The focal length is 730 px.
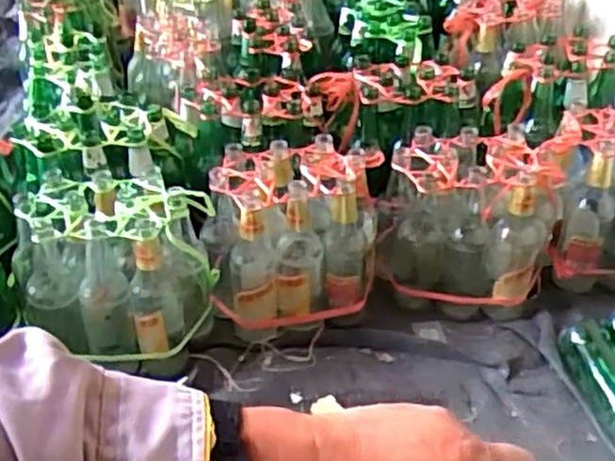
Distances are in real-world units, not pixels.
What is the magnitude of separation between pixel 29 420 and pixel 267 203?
68.8 cm

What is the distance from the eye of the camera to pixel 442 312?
119.8 cm

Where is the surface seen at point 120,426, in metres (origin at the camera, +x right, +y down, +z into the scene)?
(-0.098, 0.102, 0.379)

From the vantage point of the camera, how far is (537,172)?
3.441ft

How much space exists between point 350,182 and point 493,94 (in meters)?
0.41

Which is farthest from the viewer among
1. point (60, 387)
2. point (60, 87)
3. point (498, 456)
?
point (60, 87)

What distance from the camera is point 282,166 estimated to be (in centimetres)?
112.5

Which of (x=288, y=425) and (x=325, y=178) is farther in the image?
(x=325, y=178)

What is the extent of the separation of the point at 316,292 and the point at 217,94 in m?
0.38

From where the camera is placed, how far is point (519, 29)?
1452mm

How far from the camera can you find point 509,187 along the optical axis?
1074 millimetres

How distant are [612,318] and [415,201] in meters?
0.34

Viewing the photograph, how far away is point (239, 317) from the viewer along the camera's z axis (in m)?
1.15

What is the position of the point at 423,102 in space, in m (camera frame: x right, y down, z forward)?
(0.199, -0.222, 1.257)

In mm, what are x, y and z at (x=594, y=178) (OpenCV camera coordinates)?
(438, -80, 1120)

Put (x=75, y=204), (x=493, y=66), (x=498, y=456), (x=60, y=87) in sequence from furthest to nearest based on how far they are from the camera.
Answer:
(x=493, y=66) → (x=60, y=87) → (x=75, y=204) → (x=498, y=456)

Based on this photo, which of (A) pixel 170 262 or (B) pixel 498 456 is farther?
(A) pixel 170 262

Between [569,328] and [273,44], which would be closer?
[569,328]

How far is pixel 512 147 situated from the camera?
111.7 cm

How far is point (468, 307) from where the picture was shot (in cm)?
117.8

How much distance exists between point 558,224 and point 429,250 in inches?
9.65

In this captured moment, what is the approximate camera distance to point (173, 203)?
3.330ft

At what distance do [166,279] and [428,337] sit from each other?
0.43 m
